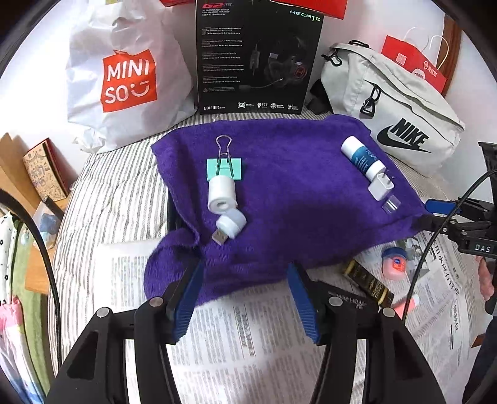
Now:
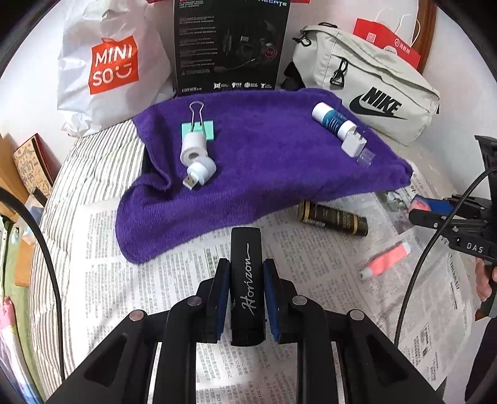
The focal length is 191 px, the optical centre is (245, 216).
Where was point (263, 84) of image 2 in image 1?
[290, 106]
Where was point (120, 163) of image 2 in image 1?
[140, 196]
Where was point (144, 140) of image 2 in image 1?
[167, 181]
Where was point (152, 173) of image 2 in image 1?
[180, 228]
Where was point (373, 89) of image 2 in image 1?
[403, 120]
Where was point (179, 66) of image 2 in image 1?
[201, 82]
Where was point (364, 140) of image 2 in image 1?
[391, 185]
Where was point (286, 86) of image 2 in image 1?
[312, 107]
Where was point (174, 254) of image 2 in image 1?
[203, 310]
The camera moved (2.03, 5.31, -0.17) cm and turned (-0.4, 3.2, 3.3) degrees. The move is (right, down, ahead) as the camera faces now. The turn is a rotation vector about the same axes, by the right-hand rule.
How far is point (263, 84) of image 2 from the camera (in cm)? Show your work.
Same point in image 1: (290, 106)
Lens distortion: too large to triangulate
Depth by eye: about 34.0 cm
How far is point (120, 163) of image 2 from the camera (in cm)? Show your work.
Same point in image 1: (140, 196)
Lens distortion: too large to triangulate
Depth by eye: about 21.2 cm
